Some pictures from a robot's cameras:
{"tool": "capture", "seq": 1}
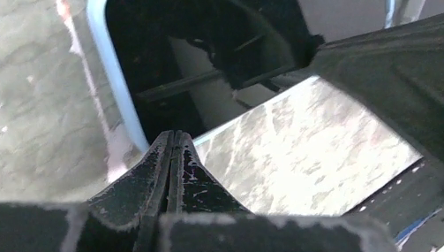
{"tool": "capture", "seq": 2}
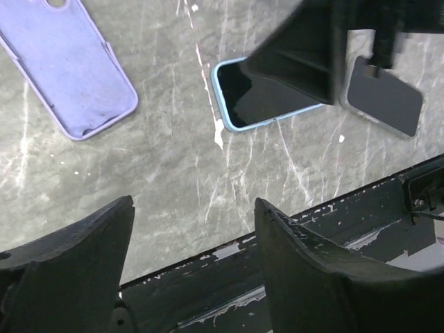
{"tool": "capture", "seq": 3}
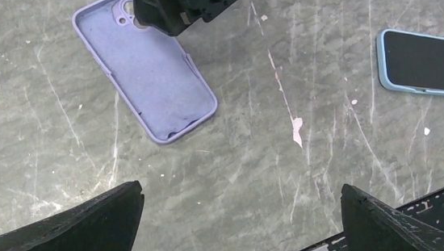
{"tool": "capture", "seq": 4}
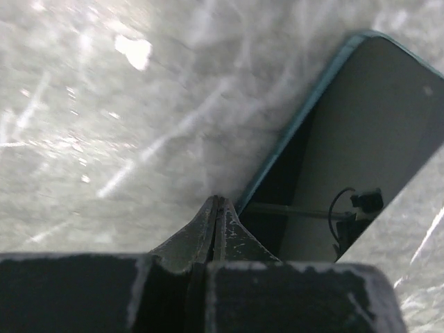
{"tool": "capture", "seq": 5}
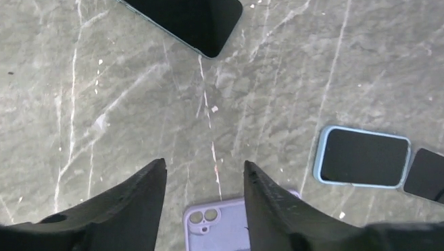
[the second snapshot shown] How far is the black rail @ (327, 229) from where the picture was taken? 40 cm.
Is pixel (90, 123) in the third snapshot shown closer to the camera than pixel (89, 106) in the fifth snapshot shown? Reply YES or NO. NO.
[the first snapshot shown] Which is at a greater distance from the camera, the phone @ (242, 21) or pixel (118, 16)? The phone @ (242, 21).
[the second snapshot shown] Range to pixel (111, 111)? 28 cm.
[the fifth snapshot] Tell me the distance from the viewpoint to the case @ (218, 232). 35 cm.
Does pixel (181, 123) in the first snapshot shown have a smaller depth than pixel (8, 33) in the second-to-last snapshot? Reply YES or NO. NO.
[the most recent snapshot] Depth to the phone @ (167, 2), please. 29 cm.
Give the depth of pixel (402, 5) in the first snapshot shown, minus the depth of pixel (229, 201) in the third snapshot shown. -12 cm.
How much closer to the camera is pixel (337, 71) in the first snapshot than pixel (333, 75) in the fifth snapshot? 20 cm.
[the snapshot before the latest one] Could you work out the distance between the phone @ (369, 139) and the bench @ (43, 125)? 14 cm.
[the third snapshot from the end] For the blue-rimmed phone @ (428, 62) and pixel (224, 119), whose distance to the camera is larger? The blue-rimmed phone @ (428, 62).
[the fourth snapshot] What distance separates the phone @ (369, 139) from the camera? 14 cm.
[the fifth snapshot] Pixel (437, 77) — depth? 43 cm.
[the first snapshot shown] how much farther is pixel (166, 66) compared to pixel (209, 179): 4 cm.
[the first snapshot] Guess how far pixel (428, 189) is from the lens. 34 cm.
